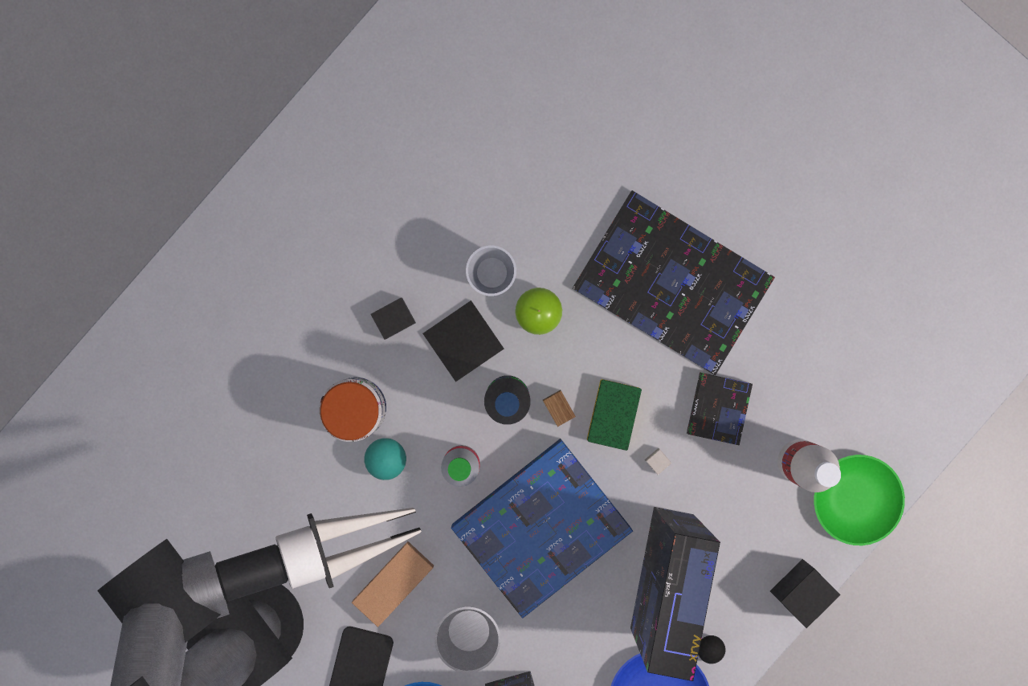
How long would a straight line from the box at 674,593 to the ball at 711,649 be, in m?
0.32 metres
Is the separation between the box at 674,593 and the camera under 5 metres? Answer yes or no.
Yes
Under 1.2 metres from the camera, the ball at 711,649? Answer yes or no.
No
